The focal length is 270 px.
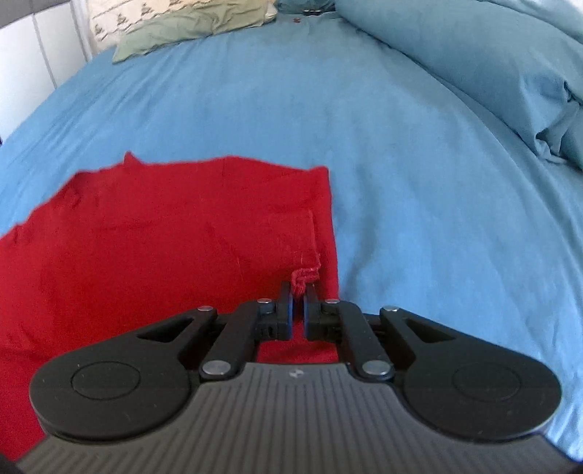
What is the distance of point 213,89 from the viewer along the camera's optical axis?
1.096ft

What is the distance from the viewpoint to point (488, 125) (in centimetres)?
23.4

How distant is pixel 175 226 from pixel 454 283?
6.96 inches

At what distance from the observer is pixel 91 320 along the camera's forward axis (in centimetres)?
12.9

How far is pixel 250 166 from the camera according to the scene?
19.0 centimetres

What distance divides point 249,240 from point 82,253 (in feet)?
0.444

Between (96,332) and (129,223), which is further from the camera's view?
(129,223)

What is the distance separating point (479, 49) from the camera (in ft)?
0.815

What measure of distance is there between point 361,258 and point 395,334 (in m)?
0.078

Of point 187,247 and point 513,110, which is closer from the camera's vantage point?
point 187,247

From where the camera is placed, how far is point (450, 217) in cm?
16.3

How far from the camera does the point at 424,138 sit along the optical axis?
22.0 cm

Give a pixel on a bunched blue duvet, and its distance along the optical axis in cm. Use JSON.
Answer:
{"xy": [491, 58], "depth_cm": 23.5}

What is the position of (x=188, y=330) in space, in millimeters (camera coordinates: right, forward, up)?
(-32, 74, -29)

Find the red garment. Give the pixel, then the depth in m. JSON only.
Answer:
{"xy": [164, 248], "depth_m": 0.160}

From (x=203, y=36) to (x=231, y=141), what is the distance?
71.8 cm

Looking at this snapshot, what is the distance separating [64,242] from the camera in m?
0.166

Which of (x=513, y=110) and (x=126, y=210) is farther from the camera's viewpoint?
(x=513, y=110)

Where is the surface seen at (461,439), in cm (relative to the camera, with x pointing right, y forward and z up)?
(3.1, 3.3, -3.9)
